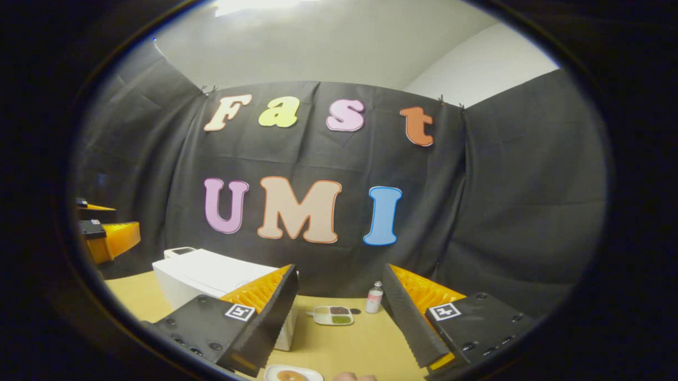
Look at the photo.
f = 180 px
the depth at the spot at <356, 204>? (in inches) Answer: 32.1
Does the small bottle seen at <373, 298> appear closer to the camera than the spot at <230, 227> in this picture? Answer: yep
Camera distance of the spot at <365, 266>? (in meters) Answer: 0.781
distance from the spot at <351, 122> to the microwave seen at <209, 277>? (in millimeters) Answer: 1001
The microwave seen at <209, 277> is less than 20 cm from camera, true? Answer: nope
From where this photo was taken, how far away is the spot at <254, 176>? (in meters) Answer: 0.806
